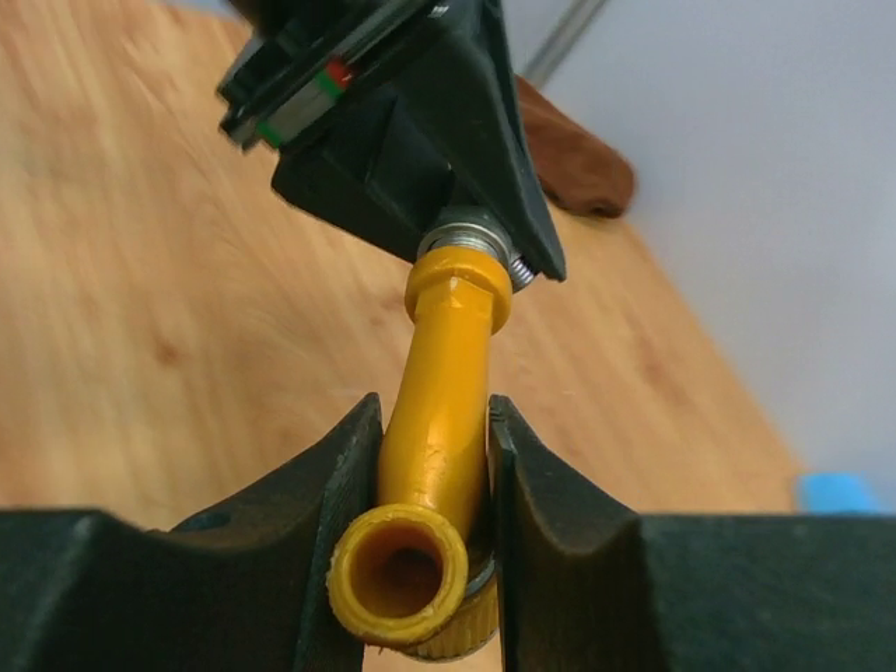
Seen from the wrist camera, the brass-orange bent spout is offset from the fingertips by 4 mm to the left.
